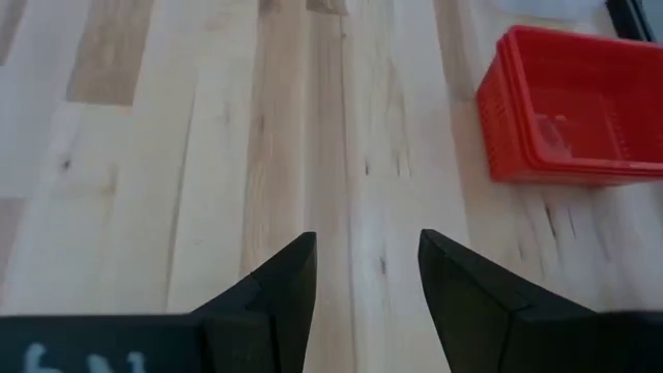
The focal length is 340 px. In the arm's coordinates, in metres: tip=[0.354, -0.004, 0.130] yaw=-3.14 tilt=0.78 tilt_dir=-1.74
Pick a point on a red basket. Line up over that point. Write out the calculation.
Red basket: pixel (572, 114)
Where the gripper would land: (318, 294)
Offset right in the picture ≈ 0.235 m
Offset up in the picture ≈ 0.167 m
Picture right, in the arm's axes = (cos(yaw), sin(yaw)) = (cos(-3.14), sin(-3.14)) = (-1.000, -0.002)
Picture up, in the arm's axes = (-sin(yaw), cos(yaw)) = (0.002, -1.000)
Move = offset right * picture right + offset up * picture up = 0.235 * (-1.000, -0.002) + 0.167 * (0.002, -1.000) = (-0.235, -0.167) m
Goal = tip + move = (0.354, -0.004) + (-0.235, -0.167) = (0.119, -0.171) m
Length of the move = sqrt((-0.235)^2 + (-0.167)^2) = 0.288 m
Lined up before moving (within 0.02 m)? 0.288 >= 0.02, so no
